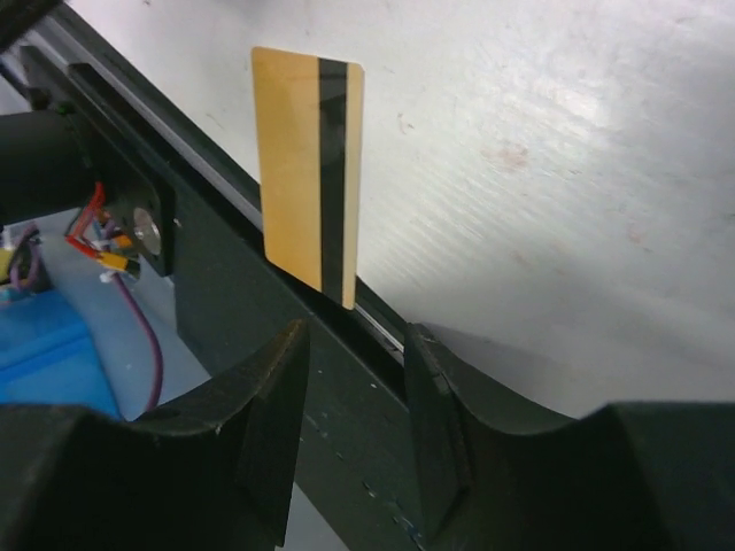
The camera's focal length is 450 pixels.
What is the depth value of the spot at [631, 323]?
Approximately 10.1 centimetres.

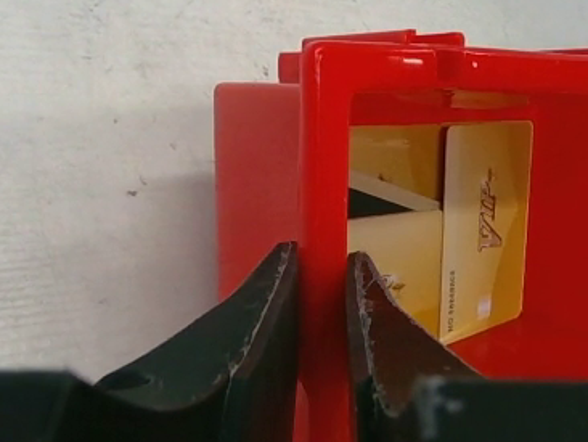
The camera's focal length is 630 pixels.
What is the depth value of the spot at [498, 376]?
Approximately 22.9 centimetres.

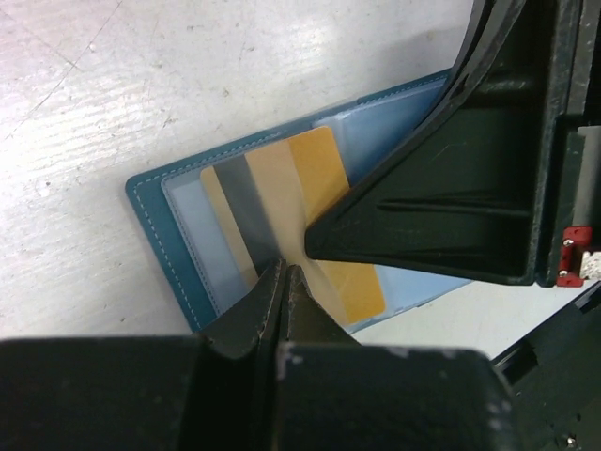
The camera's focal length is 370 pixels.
What is the depth value of the spot at [530, 355]?
Approximately 25.3 centimetres.

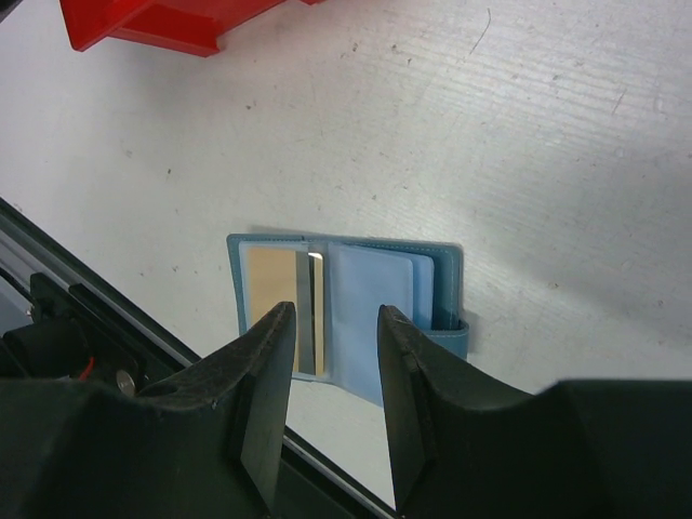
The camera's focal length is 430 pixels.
What is the depth value of the spot at [321, 404]?
Approximately 30.6 centimetres.

